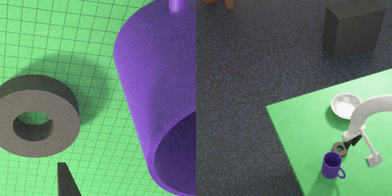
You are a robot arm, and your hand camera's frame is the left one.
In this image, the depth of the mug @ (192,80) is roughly 13.8 cm.
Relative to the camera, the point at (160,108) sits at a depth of 14.2 cm.
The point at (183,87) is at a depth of 13.9 cm.
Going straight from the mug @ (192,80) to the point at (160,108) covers 1.7 cm.
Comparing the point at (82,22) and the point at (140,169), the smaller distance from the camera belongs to the point at (82,22).
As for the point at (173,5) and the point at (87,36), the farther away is the point at (87,36).
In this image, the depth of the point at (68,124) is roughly 23.2 cm.
